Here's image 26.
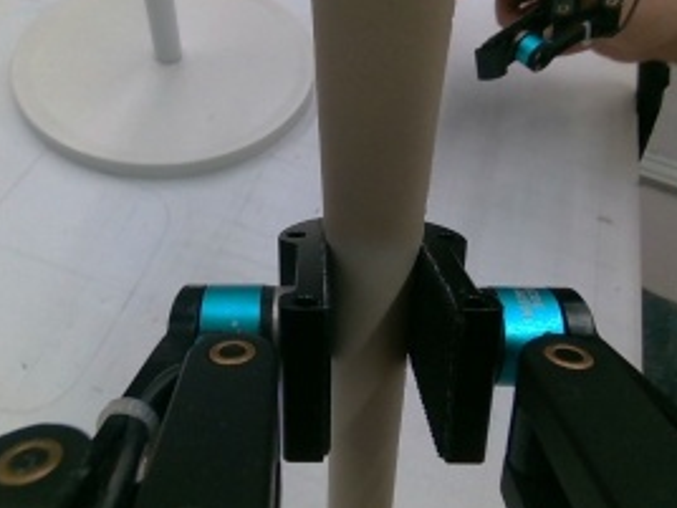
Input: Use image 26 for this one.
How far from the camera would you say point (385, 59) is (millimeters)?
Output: 69 millimetres
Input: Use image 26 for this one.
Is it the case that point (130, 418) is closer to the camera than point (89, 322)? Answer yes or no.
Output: yes
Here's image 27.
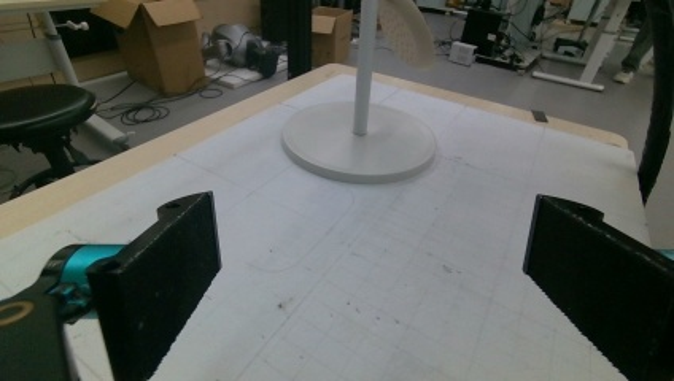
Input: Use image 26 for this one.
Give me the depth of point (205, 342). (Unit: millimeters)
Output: 71 millimetres
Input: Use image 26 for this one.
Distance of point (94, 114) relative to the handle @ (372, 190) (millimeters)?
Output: 313 millimetres
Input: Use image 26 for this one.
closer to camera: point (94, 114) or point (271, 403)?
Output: point (271, 403)
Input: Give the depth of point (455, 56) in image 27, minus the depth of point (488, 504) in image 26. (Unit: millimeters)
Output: 2584 millimetres
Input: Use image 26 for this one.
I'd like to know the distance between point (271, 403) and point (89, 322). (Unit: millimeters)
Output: 246 millimetres
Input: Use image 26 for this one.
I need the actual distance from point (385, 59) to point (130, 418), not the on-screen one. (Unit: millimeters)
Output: 54 millimetres
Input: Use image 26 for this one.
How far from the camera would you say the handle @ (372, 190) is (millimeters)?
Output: 77 millimetres
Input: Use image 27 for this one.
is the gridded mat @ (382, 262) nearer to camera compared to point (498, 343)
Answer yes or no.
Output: no
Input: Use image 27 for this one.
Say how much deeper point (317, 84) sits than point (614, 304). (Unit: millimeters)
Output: 608 millimetres
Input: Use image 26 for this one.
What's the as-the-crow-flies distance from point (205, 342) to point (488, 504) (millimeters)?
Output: 228 millimetres
